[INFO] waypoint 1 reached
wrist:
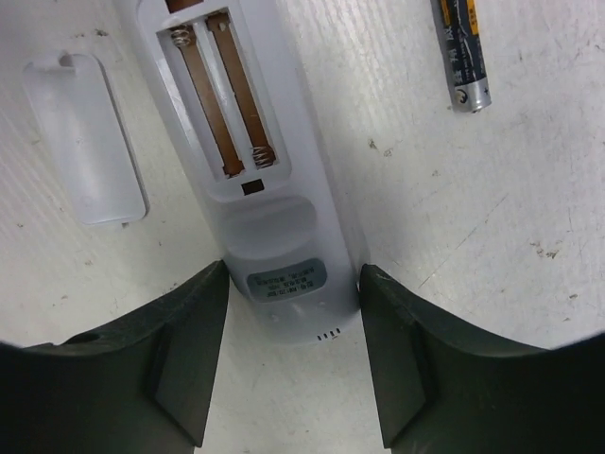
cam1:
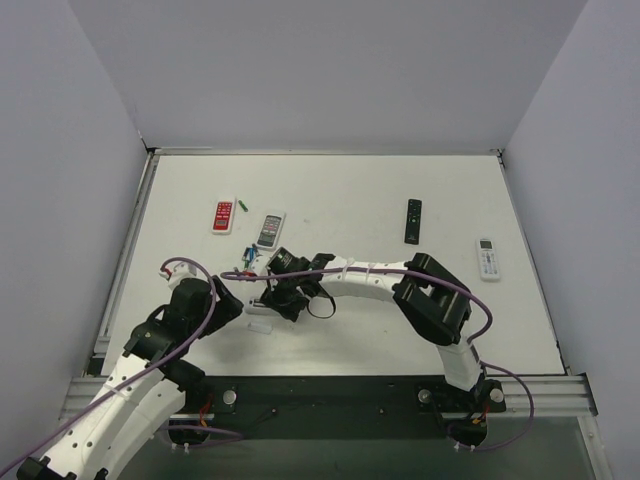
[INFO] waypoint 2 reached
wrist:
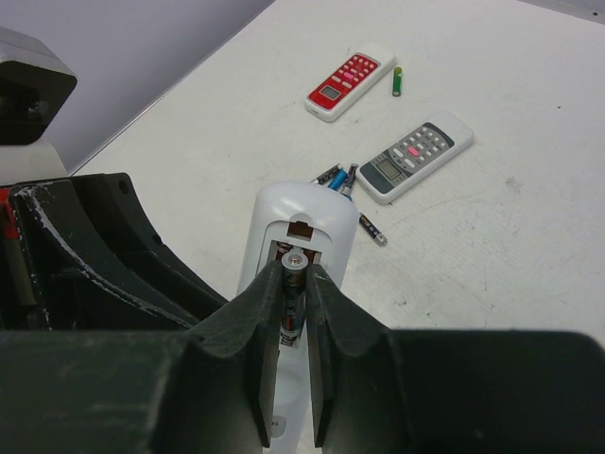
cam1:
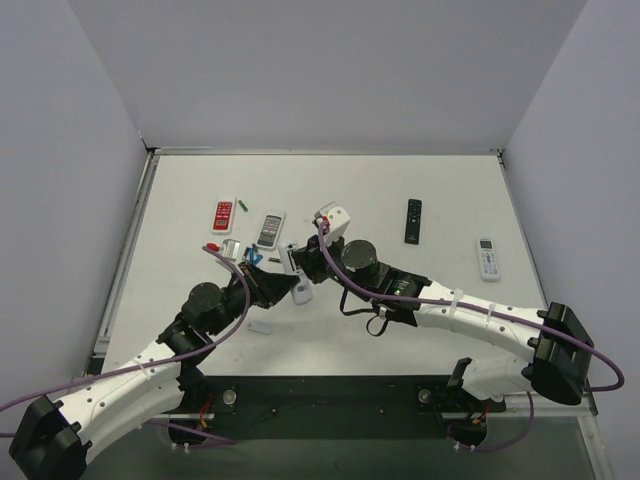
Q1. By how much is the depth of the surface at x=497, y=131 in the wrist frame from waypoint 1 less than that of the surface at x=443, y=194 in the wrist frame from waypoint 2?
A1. 268 mm

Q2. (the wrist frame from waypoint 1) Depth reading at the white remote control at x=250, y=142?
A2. 117 mm

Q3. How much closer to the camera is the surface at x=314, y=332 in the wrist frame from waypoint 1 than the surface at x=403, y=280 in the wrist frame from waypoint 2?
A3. 227 mm

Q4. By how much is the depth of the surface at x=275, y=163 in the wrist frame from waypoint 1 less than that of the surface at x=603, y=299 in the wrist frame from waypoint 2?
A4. 202 mm

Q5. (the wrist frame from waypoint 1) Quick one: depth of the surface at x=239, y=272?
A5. 131 mm

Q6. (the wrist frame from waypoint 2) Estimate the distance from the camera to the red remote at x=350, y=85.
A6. 476 mm

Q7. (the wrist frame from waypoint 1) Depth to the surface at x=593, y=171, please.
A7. 134 mm

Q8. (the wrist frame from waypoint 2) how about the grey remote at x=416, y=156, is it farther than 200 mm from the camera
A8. yes

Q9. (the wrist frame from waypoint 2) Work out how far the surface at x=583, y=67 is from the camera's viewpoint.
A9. 428 mm

